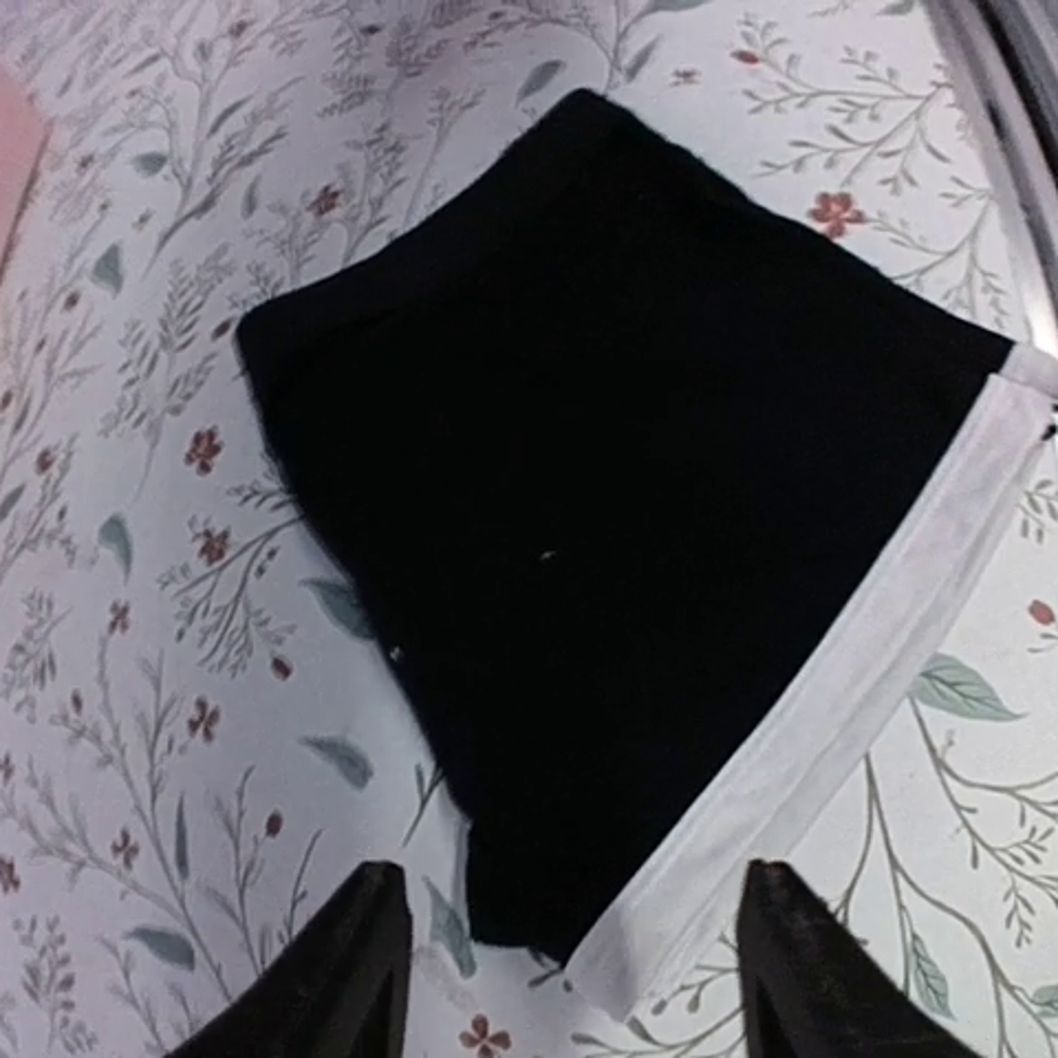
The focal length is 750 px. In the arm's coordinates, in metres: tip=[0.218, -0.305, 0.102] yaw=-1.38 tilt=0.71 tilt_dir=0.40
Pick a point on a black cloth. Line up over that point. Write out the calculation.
Black cloth: pixel (611, 428)
Going straight down, the gripper lands at: (638, 814)
Error right in the image ~ -0.006 m
Error up in the image ~ 0.100 m
Image right, in the arm's axes = (cos(yaw), sin(yaw)) = (cos(-1.38), sin(-1.38)) = (0.190, -0.982)
Image up, in the arm's axes = (-sin(yaw), cos(yaw)) = (0.982, 0.190)
Move = error right * image right + error up * image up = -0.006 * (0.190, -0.982) + 0.100 * (0.982, 0.190) = (0.097, 0.025) m
New position = tip + move = (0.218, -0.305) + (0.097, 0.025) = (0.315, -0.280) m
Distance to move = sqrt(0.097**2 + 0.025**2) = 0.100 m
Lined up before the move (within 0.02 m)? 0.100 >= 0.02, so no
